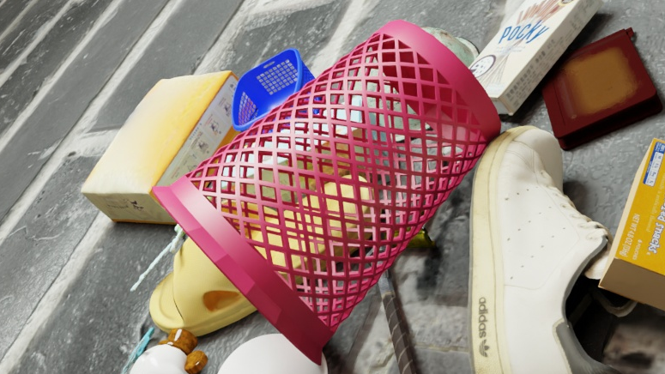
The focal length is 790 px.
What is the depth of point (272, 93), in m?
0.879
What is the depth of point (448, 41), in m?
0.804
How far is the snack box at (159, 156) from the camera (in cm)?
97.4
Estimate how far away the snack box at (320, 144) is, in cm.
77.8
